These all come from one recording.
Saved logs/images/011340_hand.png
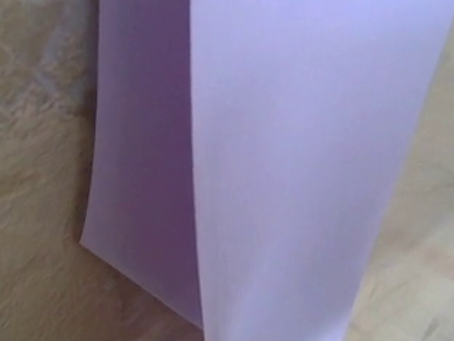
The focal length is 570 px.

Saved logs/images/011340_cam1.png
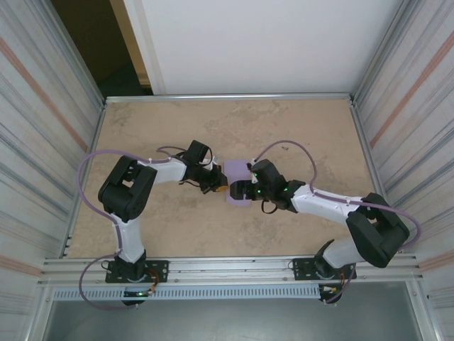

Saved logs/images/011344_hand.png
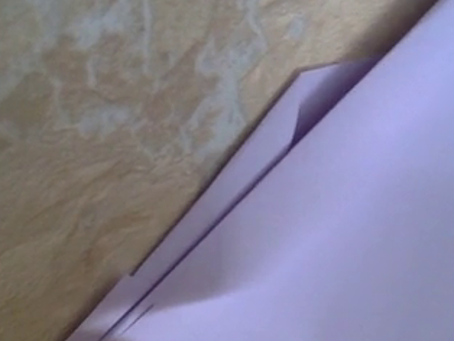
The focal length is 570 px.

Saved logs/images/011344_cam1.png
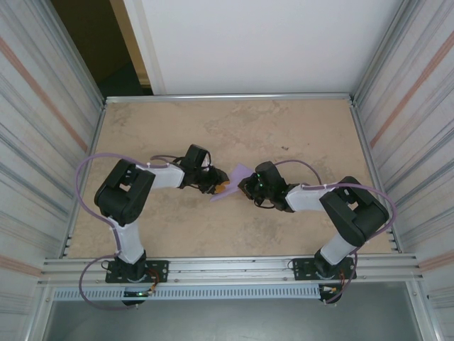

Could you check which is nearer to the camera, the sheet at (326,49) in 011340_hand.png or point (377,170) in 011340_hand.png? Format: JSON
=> {"result": "sheet at (326,49) in 011340_hand.png"}
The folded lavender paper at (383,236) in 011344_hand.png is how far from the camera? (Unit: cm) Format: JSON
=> {"result_cm": 13.3}
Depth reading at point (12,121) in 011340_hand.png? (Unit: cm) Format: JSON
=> {"result_cm": 6.3}
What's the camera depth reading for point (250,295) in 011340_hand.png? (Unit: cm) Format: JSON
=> {"result_cm": 11.7}
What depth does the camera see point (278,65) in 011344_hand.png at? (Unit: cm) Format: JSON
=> {"result_cm": 8.4}
